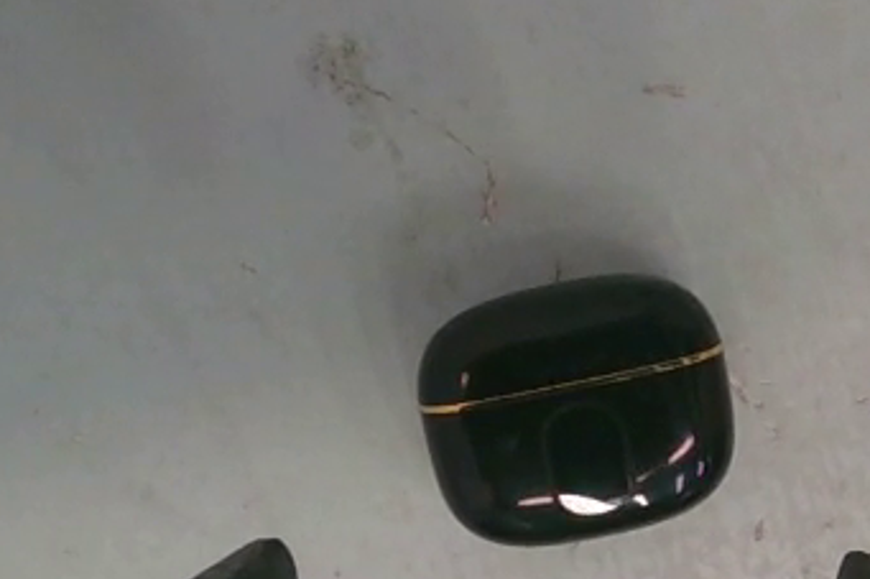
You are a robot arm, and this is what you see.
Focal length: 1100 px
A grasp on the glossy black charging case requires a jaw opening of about 0.052 m.
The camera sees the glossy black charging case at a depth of 0.182 m.
